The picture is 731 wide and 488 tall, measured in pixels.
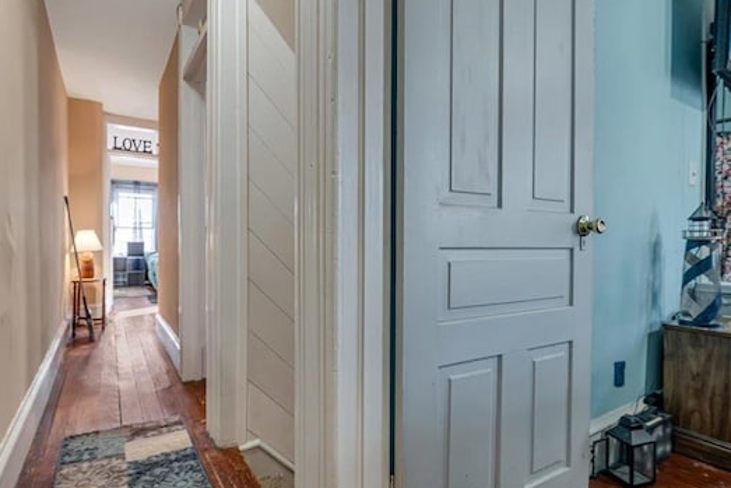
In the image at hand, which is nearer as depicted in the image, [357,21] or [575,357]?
[357,21]

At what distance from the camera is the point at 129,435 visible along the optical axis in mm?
1975

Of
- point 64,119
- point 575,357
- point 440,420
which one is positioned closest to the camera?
point 440,420

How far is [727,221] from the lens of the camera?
2338mm

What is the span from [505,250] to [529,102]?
43 cm

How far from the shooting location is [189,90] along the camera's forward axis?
8.76 feet

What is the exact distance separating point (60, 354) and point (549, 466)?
11.0 feet

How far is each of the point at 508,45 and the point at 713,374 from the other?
1.74 meters

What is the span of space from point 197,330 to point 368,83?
7.55 feet

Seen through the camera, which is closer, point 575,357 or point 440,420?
point 440,420

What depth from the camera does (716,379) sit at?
1.82 metres

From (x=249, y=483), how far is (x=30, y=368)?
132 centimetres

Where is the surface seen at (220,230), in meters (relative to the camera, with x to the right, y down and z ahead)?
(-0.63, -0.06, 1.78)

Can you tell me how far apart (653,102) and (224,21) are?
6.84ft

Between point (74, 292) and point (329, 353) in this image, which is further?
point (74, 292)

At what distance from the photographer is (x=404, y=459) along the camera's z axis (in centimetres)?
94

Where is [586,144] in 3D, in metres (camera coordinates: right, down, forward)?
(0.71, -0.32, 1.31)

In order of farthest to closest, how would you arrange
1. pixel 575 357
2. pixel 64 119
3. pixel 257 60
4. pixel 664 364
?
1. pixel 64 119
2. pixel 664 364
3. pixel 257 60
4. pixel 575 357

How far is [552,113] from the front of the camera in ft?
3.98

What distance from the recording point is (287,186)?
1583 millimetres

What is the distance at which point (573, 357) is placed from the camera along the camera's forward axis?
4.29 feet

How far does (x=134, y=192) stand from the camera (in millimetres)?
8571

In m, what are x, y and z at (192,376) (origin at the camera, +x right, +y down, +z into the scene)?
(-1.12, 0.85, 2.70)
